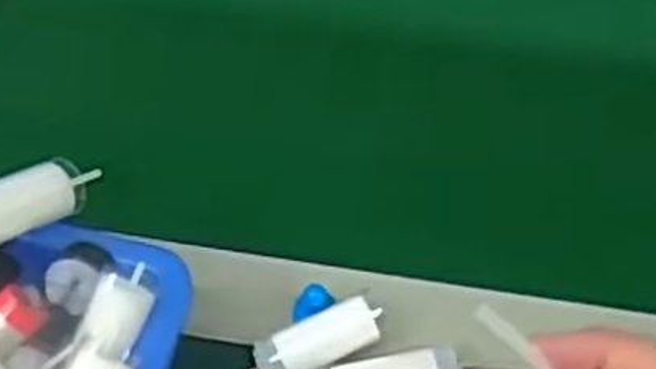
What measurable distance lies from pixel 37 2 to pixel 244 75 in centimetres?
11.5

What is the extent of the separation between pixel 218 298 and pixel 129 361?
8.5cm

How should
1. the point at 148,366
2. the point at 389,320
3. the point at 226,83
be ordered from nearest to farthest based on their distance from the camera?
the point at 148,366 < the point at 389,320 < the point at 226,83

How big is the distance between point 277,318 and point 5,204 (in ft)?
0.42

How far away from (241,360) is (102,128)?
202mm

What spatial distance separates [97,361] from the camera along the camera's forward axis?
36.2cm

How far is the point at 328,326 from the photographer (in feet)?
1.41

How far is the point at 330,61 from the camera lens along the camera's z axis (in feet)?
2.00

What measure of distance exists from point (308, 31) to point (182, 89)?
0.07 metres

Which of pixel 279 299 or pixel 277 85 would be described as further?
pixel 277 85

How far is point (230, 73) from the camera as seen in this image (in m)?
0.60

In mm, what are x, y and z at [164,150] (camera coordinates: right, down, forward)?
(-88, -19, 604)

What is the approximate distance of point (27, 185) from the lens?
375 mm

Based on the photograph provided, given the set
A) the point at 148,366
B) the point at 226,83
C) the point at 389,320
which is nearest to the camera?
the point at 148,366

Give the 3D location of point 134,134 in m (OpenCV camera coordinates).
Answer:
(-0.104, -0.027, 0.598)

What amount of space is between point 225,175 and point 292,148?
0.131 ft

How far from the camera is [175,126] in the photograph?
0.60 m

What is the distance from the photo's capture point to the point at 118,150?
23.58 inches

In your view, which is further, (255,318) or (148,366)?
(255,318)

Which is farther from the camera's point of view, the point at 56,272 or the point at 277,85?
the point at 277,85

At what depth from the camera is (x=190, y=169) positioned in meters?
0.61

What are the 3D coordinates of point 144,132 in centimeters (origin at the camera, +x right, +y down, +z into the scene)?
(-9.9, -2.8, 59.9)

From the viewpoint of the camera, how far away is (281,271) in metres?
0.45
